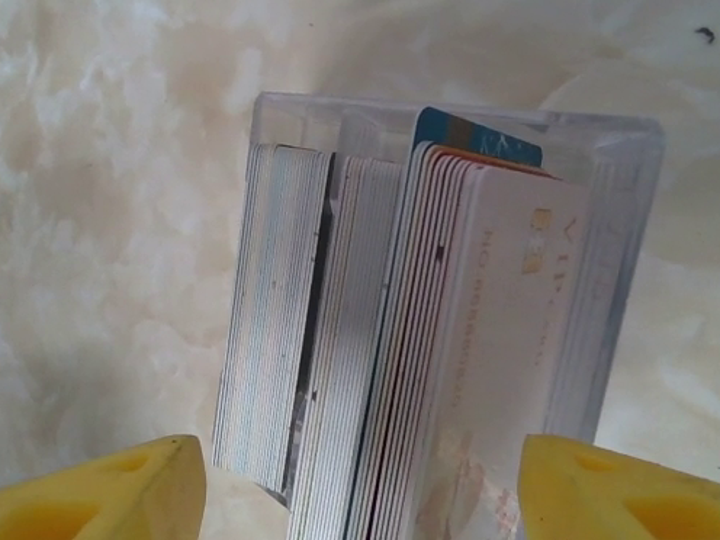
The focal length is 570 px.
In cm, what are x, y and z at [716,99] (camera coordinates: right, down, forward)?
(8.6, -4.1, 13.5)

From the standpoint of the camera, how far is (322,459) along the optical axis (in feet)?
0.383

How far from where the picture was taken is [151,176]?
9.46 inches

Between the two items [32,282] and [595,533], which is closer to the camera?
[595,533]

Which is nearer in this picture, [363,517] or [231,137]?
[363,517]

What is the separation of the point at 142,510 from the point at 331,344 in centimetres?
5.0

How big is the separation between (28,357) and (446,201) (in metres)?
0.294

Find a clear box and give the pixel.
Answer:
[620, 183]

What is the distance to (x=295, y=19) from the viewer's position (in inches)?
7.70

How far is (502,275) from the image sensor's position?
0.094 metres

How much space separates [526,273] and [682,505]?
1.68 inches

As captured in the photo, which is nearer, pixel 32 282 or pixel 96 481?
pixel 96 481

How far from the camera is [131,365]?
0.845 ft

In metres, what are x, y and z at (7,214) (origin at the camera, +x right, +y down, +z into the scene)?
(-0.189, -0.030, 0.303)

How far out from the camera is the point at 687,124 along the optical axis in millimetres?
138

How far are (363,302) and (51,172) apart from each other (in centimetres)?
23.6

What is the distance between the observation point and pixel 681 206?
5.54 inches

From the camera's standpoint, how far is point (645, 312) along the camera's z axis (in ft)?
0.483
